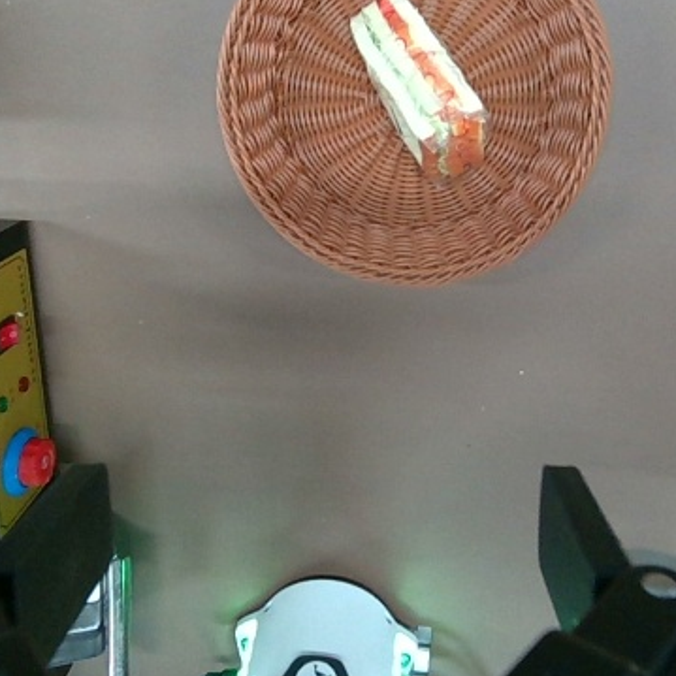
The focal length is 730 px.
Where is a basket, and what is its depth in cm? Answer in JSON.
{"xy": [287, 166], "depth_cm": 59.4}
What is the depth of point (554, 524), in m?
0.134
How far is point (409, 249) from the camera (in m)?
0.598
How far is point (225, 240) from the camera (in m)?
0.640
